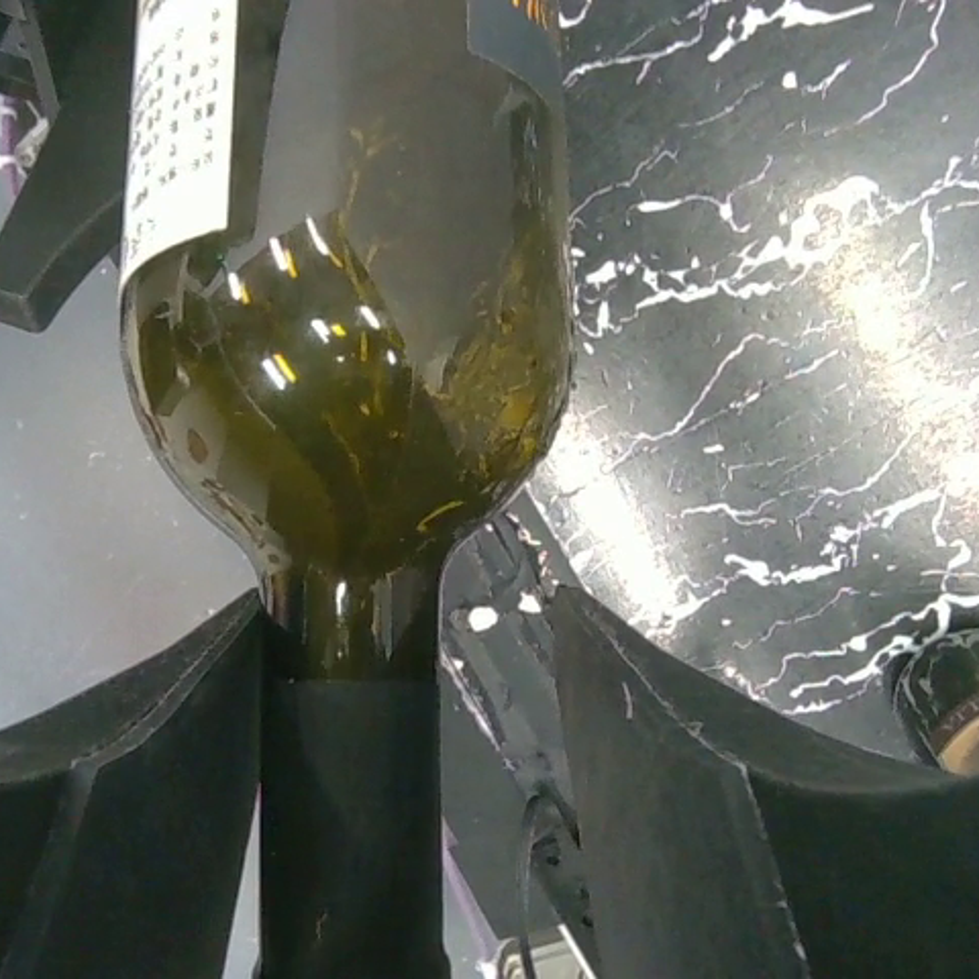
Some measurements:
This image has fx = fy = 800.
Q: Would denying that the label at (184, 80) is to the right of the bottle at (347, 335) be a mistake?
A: No
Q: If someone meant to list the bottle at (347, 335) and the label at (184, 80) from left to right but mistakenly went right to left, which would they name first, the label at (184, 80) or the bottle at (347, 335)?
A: The bottle
